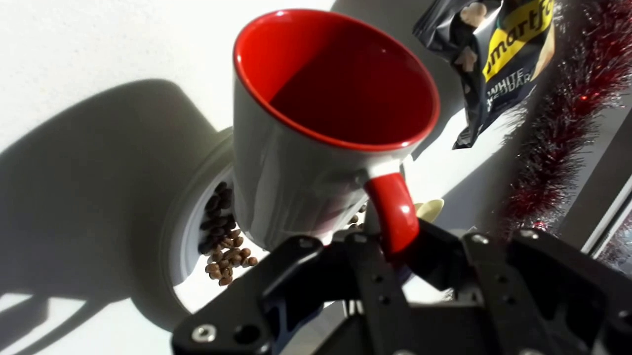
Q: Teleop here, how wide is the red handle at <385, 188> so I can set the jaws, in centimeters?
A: roughly 1.3 cm
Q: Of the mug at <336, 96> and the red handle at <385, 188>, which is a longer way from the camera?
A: Probably the mug.
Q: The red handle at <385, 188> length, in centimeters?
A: Roughly 2.7 cm.
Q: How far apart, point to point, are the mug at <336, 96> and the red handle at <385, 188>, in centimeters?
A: I get 6.9 cm.
